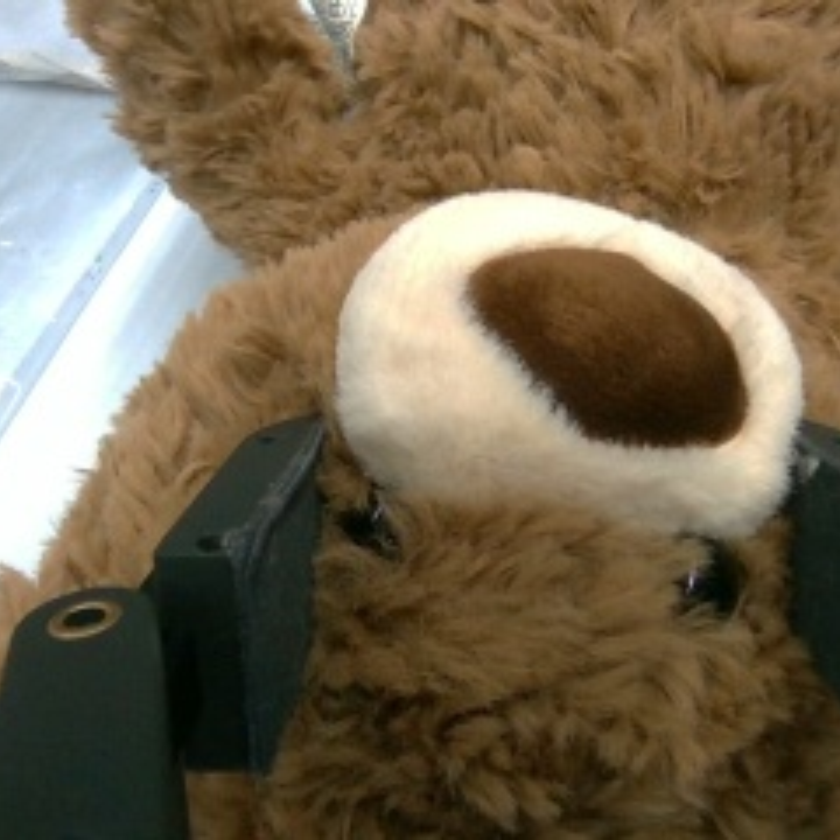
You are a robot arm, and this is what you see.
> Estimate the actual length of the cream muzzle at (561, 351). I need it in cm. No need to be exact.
5 cm
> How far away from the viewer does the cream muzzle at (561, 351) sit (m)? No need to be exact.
0.08 m
